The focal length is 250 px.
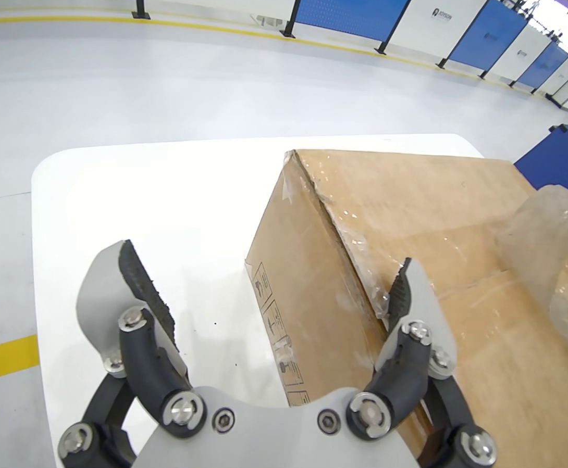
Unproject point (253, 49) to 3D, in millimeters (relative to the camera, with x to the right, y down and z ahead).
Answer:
(-273, -1654, 2250)

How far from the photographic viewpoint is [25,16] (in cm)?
158.1

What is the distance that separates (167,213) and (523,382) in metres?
0.333

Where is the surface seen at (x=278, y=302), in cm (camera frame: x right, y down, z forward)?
(-0.5, 5.9, 21.2)

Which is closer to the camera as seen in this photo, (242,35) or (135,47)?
(135,47)

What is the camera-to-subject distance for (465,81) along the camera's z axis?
4.079 metres

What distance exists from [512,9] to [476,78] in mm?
1127

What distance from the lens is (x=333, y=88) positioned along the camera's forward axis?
2313mm

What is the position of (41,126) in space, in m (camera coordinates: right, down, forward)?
(-1.173, -0.526, 1.117)

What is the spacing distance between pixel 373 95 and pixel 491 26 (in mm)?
3108

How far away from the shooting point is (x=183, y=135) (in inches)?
54.07

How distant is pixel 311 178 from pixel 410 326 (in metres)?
0.100

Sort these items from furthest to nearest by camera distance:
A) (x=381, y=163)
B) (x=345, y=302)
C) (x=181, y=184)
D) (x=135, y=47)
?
(x=135, y=47) > (x=181, y=184) > (x=381, y=163) > (x=345, y=302)

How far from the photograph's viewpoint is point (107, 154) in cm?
30.9

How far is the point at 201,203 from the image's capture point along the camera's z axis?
0.316 meters

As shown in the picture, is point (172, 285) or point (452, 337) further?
point (172, 285)

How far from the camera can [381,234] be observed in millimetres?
148

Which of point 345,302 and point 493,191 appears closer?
point 345,302

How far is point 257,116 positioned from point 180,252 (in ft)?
5.349

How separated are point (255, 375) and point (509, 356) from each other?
191 millimetres

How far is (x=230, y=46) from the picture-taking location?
7.107 feet

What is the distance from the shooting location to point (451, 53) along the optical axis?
384.9cm

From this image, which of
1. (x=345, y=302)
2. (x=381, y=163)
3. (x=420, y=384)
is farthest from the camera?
(x=381, y=163)
